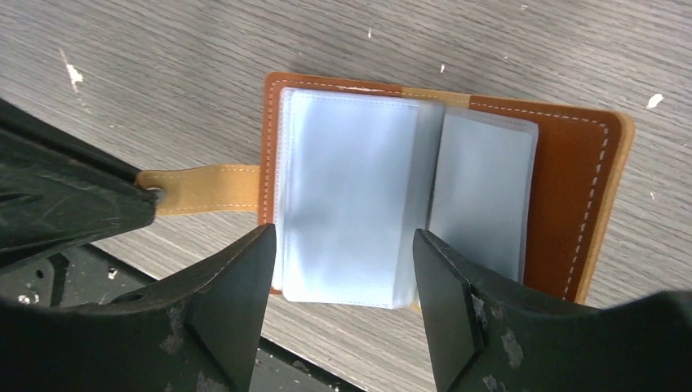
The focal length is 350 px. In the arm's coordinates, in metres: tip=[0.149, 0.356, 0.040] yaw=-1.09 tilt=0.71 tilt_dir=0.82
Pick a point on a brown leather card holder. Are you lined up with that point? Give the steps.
Brown leather card holder: at (571, 187)
Where the gripper would land if lowered straight down: (343, 235)
Gap right in the picture ≈ 0.078 m
Gap up in the picture ≈ 0.029 m
Picture right, in the arm's axes = (cos(yaw), sin(yaw)) = (cos(-1.09), sin(-1.09)) = (0.462, -0.887)
Picture up, in the arm's axes = (-sin(yaw), cos(yaw)) = (0.887, 0.462)
Move = gap right × picture right + gap up × picture up = 0.078 × (0.462, -0.887) + 0.029 × (0.887, 0.462) = (0.062, -0.056) m
New position = tip + move = (0.149, 0.356) + (0.062, -0.056) = (0.211, 0.300) m
Distance to move = √(0.062² + (-0.056)²) = 0.084 m
Lined up (within 0.02 m)? 0.084 ≥ 0.02, so no
